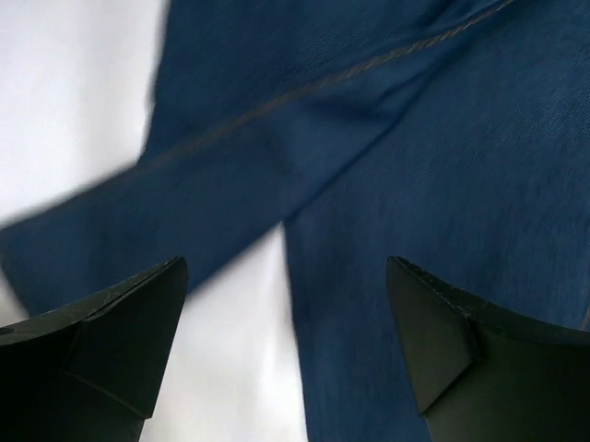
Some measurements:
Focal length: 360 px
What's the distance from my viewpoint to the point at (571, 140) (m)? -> 0.162
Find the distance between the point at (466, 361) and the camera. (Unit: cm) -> 7.8
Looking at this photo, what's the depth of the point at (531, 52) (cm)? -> 15.5
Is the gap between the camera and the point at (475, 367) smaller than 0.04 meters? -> no
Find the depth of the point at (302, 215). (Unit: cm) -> 21.5
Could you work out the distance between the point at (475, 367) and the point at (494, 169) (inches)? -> 5.1
